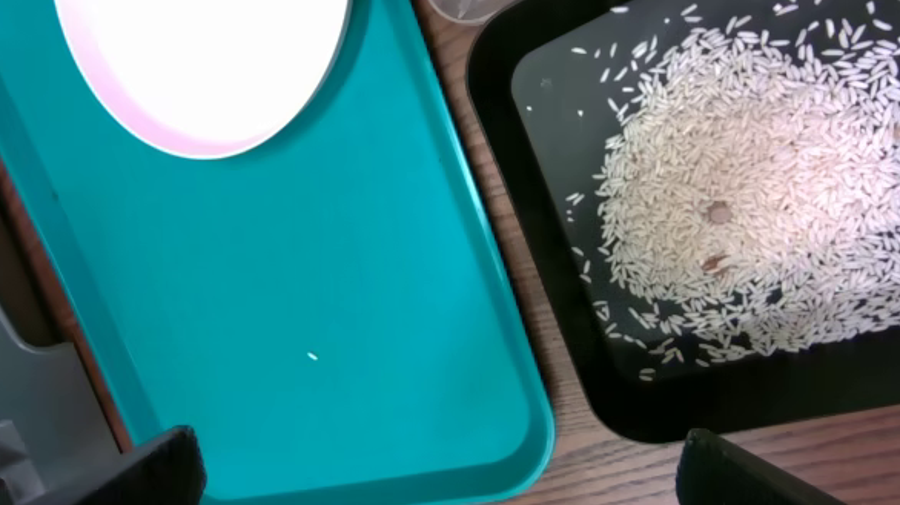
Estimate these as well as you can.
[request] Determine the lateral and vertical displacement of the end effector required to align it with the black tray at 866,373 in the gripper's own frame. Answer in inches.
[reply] 6.7 inches right, then 1.8 inches down.
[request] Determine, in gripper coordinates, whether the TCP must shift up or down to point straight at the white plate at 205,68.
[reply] Up.
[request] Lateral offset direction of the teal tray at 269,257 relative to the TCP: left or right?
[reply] Left.
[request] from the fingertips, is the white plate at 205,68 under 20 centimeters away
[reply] No.
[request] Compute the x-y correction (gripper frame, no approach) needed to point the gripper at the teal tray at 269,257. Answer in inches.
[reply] 4.0 inches left, then 1.7 inches down.
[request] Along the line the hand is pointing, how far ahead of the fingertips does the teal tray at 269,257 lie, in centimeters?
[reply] 20.2 centimeters.
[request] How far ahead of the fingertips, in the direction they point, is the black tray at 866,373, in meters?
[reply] 0.091 meters.
